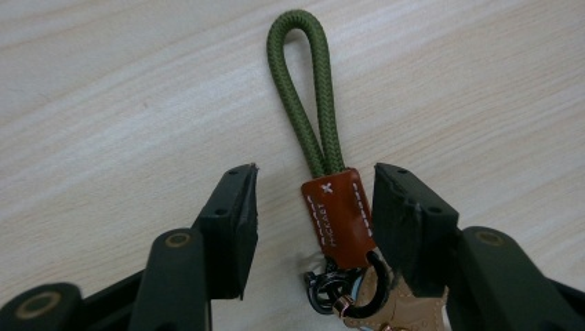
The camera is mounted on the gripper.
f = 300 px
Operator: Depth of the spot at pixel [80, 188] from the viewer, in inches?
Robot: 4.7 in
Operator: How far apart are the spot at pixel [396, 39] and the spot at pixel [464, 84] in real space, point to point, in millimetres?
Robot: 38 mm
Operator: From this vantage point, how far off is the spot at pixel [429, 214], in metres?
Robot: 0.068 m
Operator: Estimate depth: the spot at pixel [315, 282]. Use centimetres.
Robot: 12.3 cm
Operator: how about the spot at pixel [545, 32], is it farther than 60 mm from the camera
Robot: yes
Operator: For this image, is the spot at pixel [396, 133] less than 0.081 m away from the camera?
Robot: no
